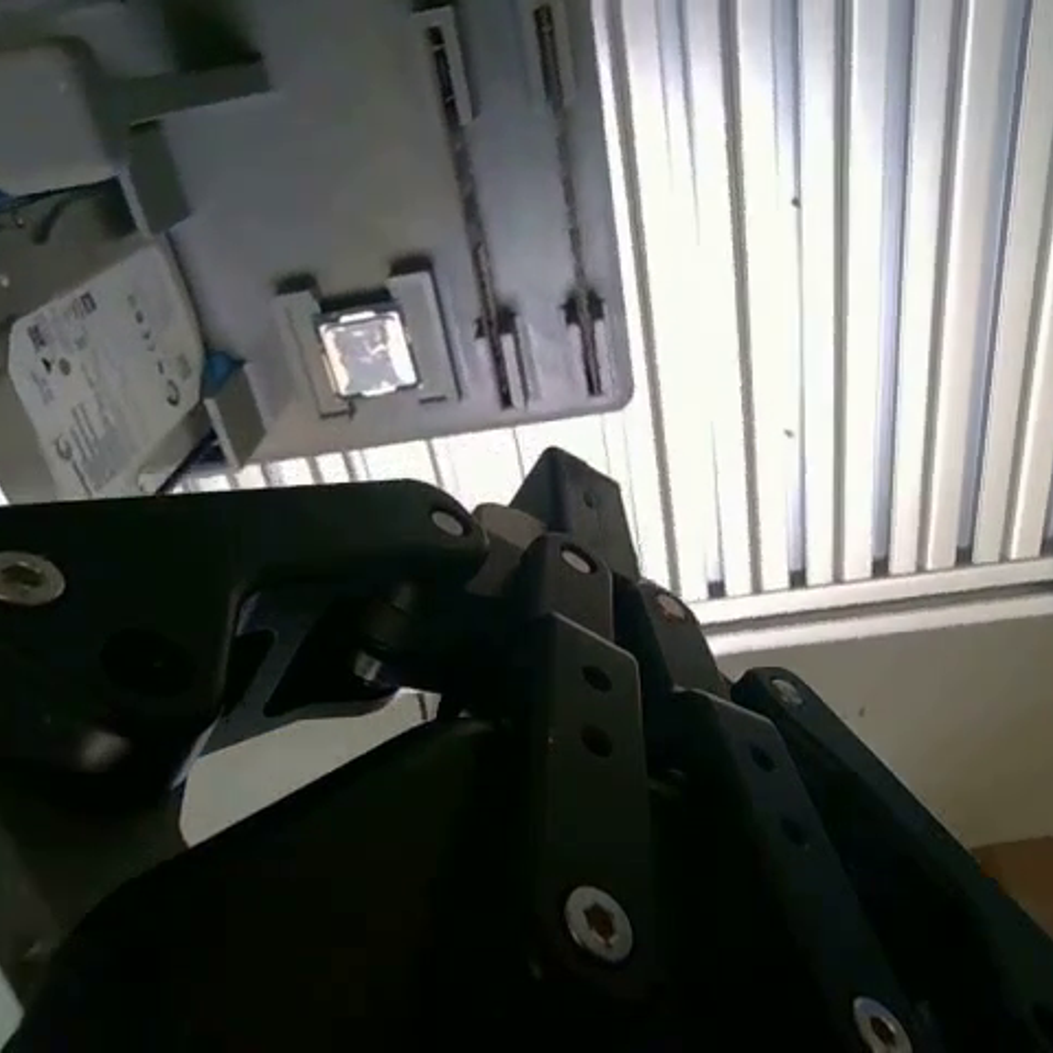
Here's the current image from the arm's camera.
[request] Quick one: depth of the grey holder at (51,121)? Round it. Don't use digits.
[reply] seven inches
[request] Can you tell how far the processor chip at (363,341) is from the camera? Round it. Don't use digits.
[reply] fourteen inches
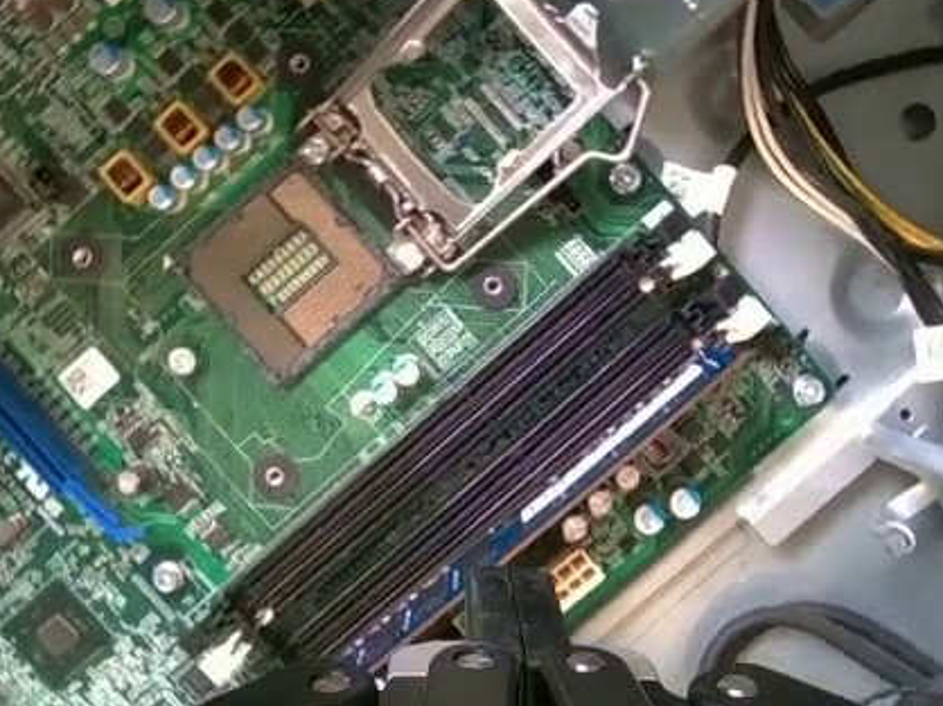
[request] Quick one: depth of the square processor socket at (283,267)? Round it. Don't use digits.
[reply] nine inches
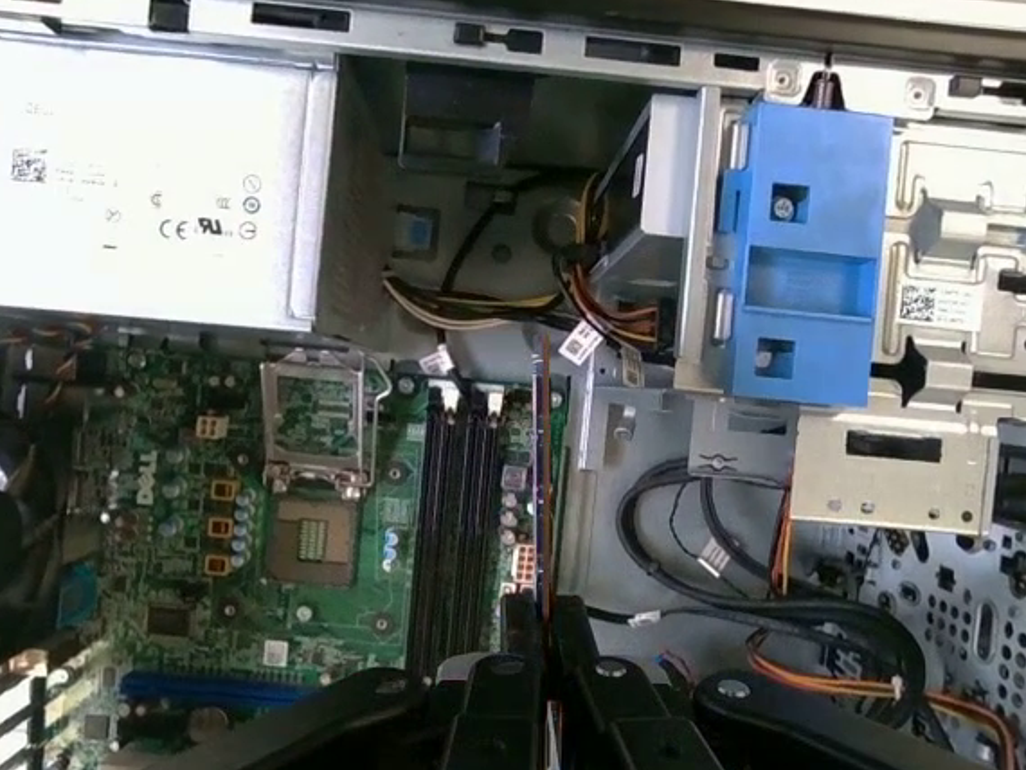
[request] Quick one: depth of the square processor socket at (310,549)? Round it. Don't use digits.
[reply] fourteen inches
